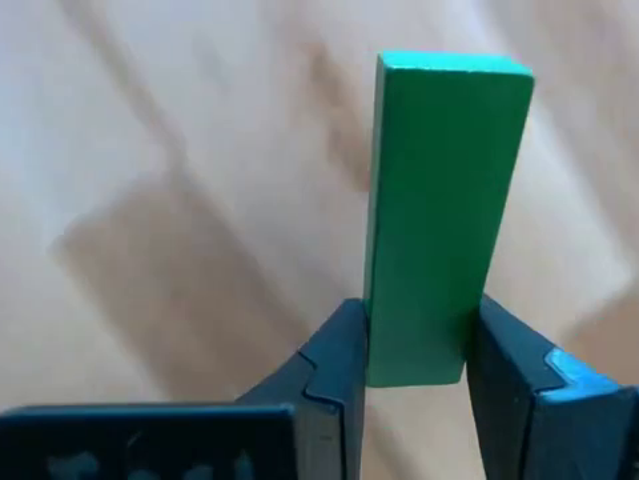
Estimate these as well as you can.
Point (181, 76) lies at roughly 121 millimeters from the camera.
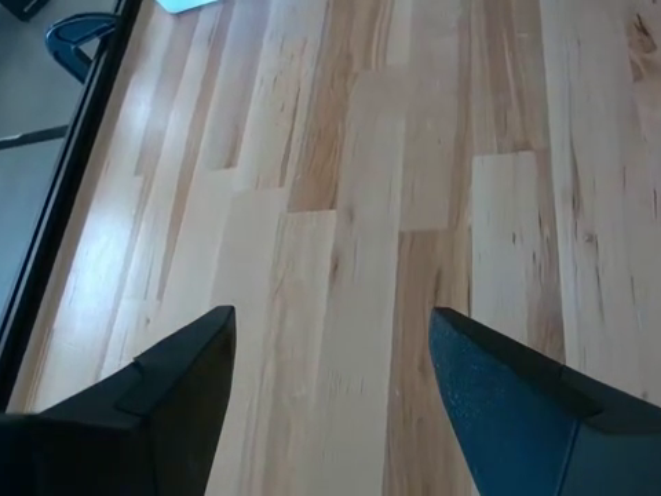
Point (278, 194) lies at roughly 334 millimeters from the camera.
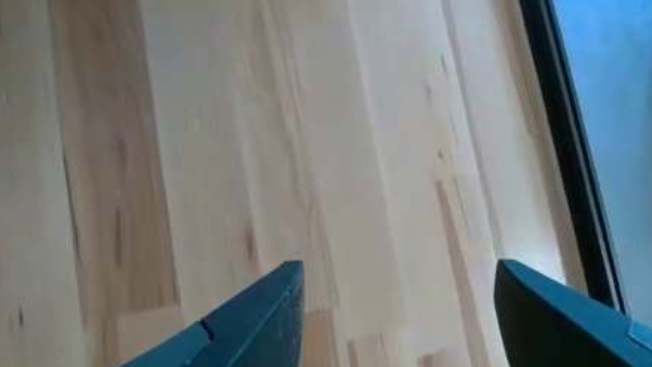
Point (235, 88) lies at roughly 288 millimeters from the camera.
